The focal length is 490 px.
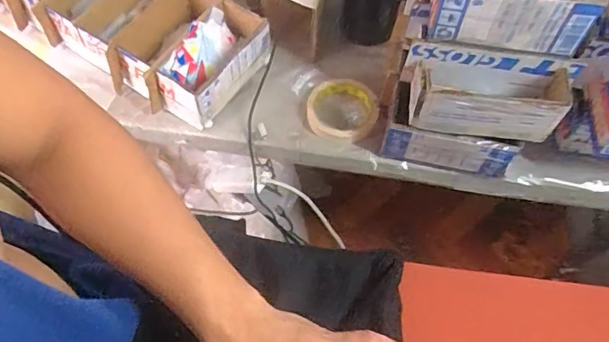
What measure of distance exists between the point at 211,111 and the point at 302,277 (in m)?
0.299

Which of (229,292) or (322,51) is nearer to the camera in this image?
(229,292)

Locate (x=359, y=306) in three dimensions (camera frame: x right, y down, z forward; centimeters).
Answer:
(4.8, 11.8, 42.9)

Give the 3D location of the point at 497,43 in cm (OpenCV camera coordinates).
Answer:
(20.2, -13.4, 51.7)

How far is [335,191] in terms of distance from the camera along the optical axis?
1470 mm

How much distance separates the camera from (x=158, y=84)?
643mm

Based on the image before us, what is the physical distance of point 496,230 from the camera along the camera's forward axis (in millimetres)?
1394

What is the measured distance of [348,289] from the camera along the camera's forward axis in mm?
437

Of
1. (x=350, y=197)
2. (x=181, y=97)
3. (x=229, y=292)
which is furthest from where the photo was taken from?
(x=350, y=197)

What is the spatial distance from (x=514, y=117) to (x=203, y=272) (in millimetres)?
363

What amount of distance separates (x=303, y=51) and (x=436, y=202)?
0.831m

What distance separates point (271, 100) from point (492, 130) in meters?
0.281

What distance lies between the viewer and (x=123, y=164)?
1.203 feet

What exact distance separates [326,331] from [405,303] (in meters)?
0.074

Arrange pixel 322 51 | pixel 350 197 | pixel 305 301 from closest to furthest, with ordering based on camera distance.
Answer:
pixel 305 301
pixel 322 51
pixel 350 197

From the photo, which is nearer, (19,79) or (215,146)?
(19,79)

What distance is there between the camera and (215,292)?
37.3 centimetres

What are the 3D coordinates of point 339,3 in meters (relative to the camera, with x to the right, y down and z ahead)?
(0.056, -0.265, 0.779)

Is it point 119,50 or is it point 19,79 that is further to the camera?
point 119,50

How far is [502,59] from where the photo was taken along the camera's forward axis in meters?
0.535

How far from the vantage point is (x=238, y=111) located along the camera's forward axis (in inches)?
27.50

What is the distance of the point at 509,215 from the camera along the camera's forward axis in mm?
1365

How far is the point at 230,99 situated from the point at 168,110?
0.283ft
